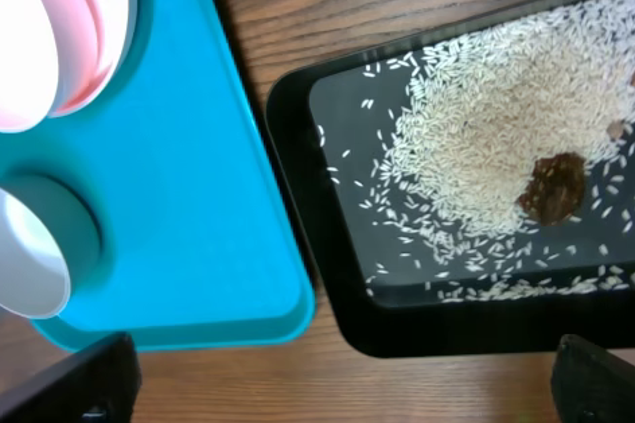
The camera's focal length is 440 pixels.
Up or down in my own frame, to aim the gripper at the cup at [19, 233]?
down

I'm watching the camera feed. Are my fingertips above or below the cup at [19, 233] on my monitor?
below

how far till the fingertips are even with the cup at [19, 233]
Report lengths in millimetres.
254 millimetres

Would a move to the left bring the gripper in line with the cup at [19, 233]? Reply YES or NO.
YES

